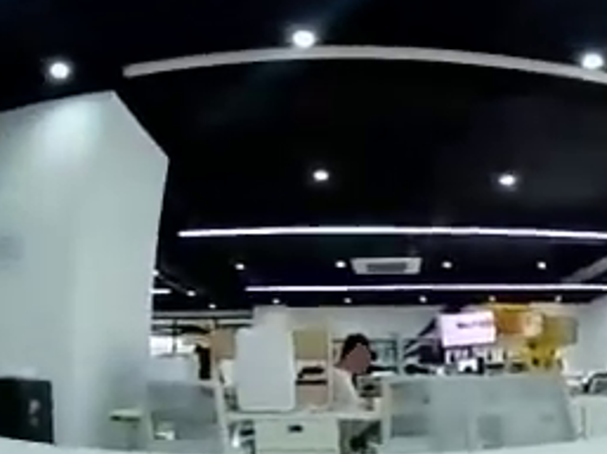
(1) I need to know which is nearer the camera, the spot at pixel (46, 270) or the spot at pixel (457, 386). Return JSON.
Solution: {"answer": "spot at pixel (457, 386)"}
(2) Is the spot at pixel (260, 53) more than 400 cm from where the picture was taken? Return JSON.
Solution: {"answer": false}
(3) From the camera, how far is the spot at pixel (442, 299) in cm? Return JSON.
Solution: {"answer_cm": 522}
